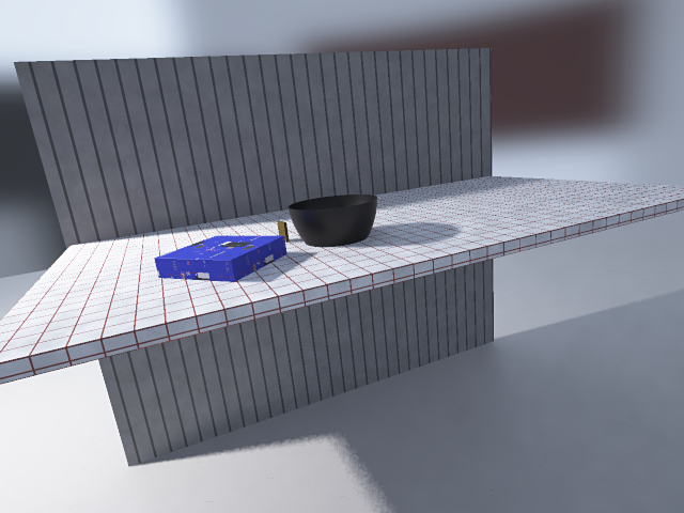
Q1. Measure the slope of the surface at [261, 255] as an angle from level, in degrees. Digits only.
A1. 90

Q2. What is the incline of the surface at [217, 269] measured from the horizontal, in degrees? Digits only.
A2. 90

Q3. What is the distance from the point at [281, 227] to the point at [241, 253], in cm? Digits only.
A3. 26.0

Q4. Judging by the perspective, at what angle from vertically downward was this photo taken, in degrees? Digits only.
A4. 75

